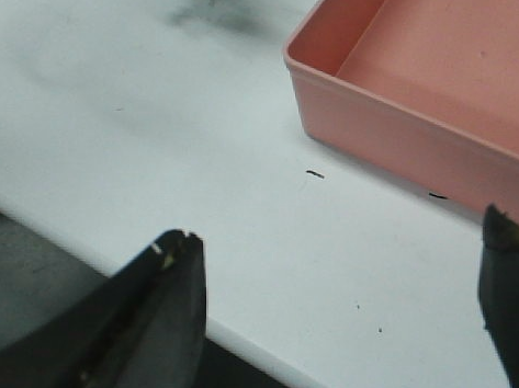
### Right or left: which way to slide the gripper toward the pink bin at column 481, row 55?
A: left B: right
B

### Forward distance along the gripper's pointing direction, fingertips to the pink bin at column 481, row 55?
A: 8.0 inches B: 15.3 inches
B

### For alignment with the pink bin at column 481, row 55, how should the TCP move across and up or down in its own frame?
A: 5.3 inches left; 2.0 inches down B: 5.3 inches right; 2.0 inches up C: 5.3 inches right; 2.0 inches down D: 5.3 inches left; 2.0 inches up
C

